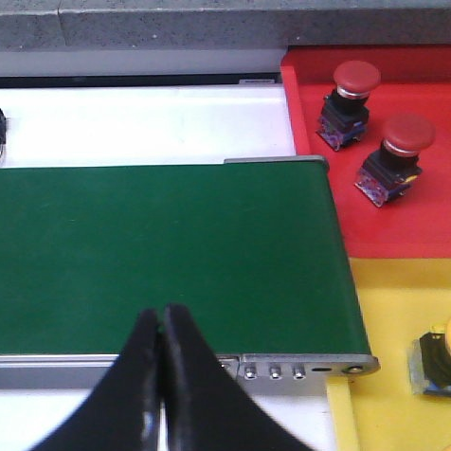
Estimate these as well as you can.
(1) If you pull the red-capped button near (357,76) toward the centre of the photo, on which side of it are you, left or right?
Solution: left
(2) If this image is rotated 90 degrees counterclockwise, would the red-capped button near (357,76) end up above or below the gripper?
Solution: above
